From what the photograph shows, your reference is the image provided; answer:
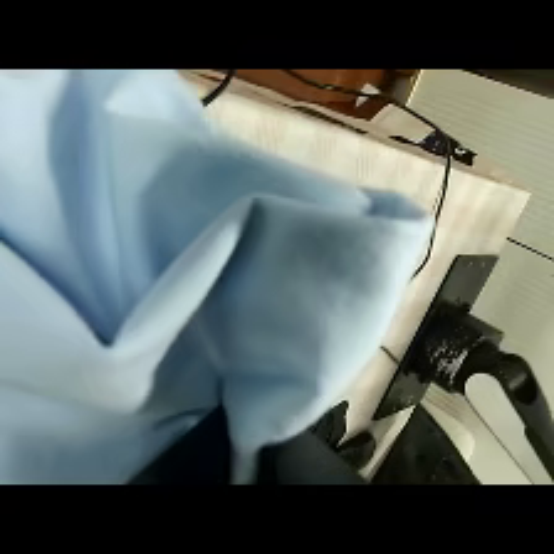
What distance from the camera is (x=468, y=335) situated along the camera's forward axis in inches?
39.75
